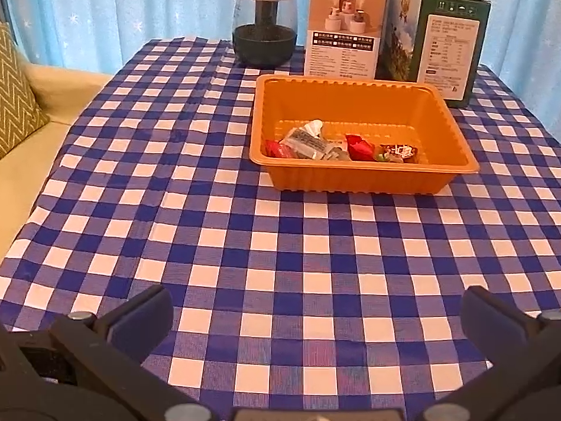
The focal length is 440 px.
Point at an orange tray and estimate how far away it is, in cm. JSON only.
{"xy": [380, 110], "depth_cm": 66.9}
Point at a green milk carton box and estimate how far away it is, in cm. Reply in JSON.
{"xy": [435, 22], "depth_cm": 67.0}
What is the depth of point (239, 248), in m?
0.459
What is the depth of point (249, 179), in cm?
55.5
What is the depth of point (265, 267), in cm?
44.3
